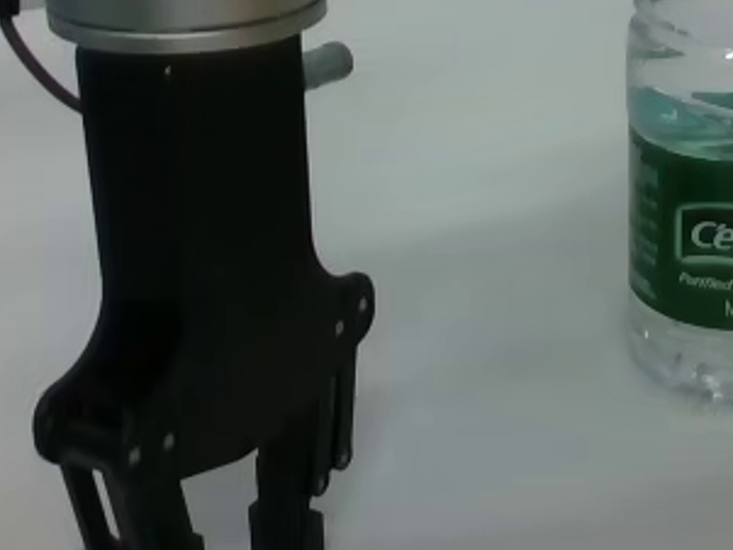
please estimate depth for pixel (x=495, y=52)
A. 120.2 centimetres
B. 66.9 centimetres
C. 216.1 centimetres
B.
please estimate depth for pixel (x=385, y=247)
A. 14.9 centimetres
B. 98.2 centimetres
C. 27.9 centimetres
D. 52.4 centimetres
D.
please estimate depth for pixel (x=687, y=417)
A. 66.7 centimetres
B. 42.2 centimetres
B.
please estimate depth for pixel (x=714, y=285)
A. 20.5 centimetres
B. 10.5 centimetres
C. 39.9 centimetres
C.
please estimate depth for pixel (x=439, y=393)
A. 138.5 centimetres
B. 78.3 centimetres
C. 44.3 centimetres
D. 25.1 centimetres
C.
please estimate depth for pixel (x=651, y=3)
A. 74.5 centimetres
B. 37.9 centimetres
B.
